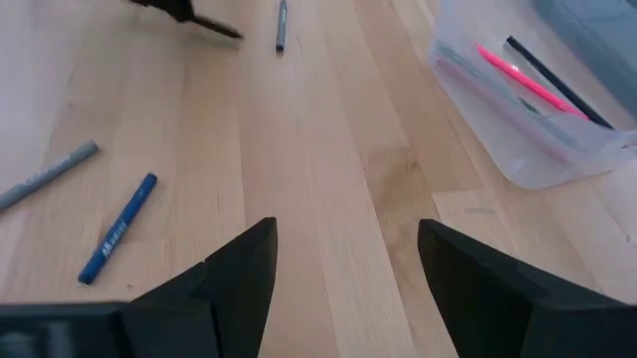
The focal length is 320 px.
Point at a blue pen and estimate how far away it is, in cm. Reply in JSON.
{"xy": [101, 257], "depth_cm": 19.4}
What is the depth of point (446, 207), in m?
0.242
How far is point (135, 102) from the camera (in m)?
0.267
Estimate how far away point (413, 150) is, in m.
0.268
